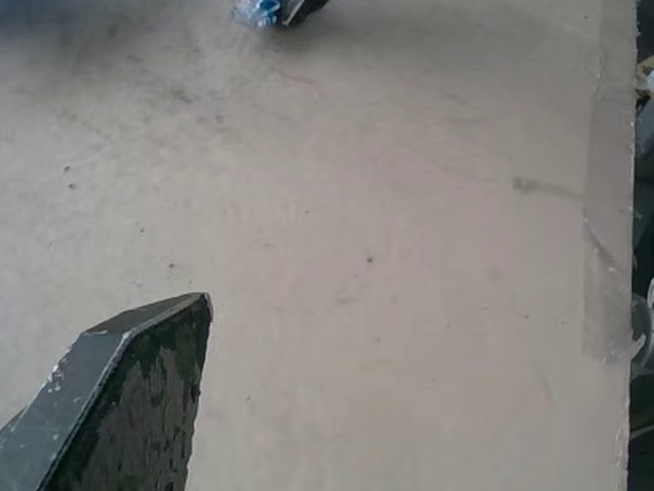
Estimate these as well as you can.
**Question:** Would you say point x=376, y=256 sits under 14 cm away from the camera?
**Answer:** no

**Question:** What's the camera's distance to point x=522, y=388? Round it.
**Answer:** The camera is separated from point x=522, y=388 by 18 cm.

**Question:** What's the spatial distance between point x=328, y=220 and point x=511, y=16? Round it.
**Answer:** Measured point to point, point x=328, y=220 and point x=511, y=16 are 19 cm apart.

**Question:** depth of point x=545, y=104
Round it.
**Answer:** Point x=545, y=104 sits 28 cm from the camera.

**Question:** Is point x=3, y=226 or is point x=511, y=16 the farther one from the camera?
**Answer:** Of point x=3, y=226 and point x=511, y=16, the one sitting further away is point x=511, y=16.

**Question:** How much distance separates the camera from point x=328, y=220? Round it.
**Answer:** Looking through the camera, point x=328, y=220 is about 21 cm away.

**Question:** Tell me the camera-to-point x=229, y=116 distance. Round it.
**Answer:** Looking through the camera, point x=229, y=116 is about 24 cm away.

